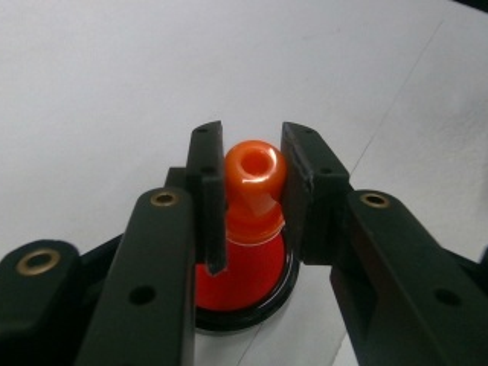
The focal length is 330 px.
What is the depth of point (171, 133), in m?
0.189
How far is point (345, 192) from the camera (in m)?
0.079
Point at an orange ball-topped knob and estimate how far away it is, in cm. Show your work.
Position in the image: (253, 162)
Endpoints: (256, 141), (256, 243)
Size in pixels = 243 - 141 = 102 px
True size ≈ 3.3 cm
Distance = focal length · true size / size in pixels = 330 · 3.3 / 102 = 10.7 cm
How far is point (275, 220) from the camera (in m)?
0.106
